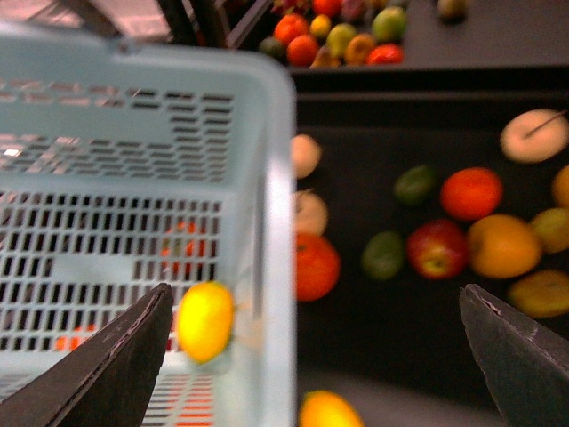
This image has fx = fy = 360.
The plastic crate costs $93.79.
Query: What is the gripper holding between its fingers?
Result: Nothing
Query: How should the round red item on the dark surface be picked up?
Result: Gently, without squeezing hard
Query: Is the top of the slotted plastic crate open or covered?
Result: Open
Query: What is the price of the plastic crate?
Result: $93.79
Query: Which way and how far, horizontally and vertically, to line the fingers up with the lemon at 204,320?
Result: 8.2 centimetres left, then 17.2 centimetres down
